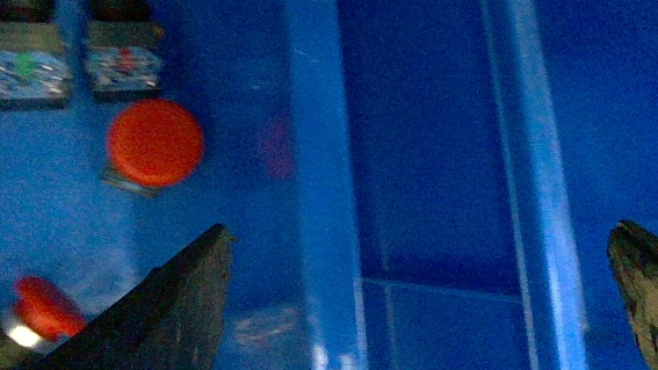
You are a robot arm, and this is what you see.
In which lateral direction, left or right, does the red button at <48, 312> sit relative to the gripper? left
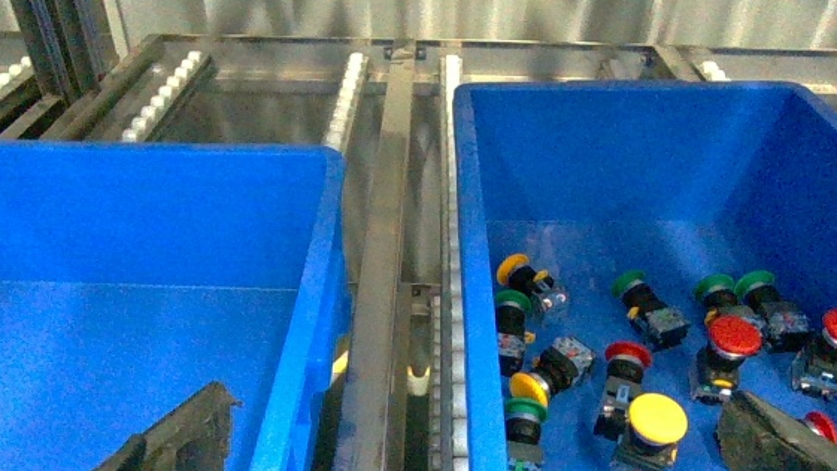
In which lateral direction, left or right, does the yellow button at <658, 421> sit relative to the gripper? right
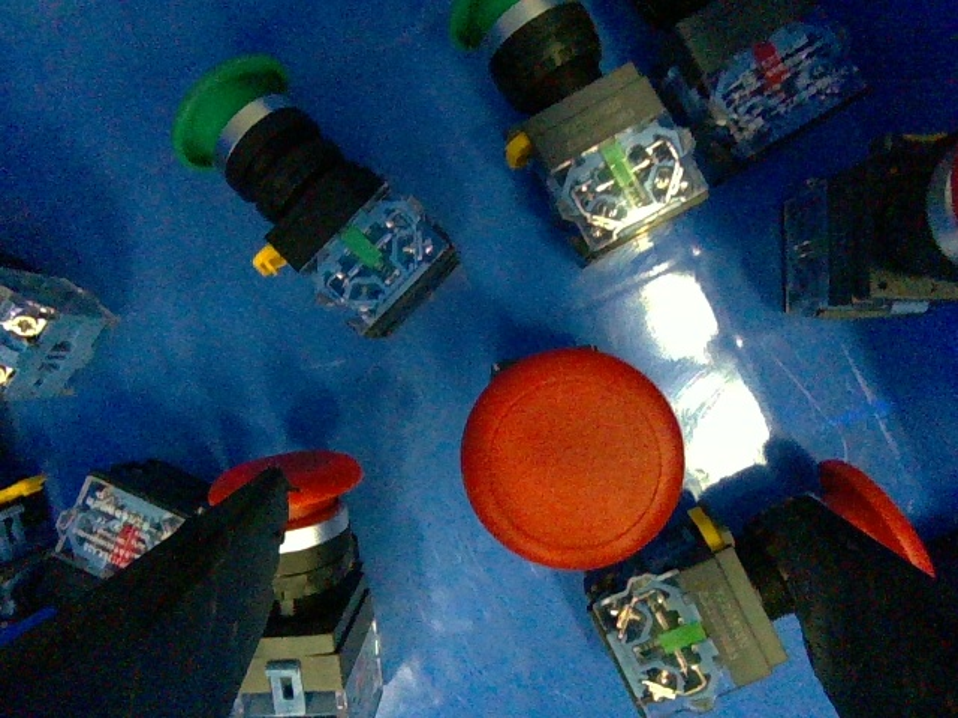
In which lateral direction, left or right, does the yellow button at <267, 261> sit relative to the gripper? left
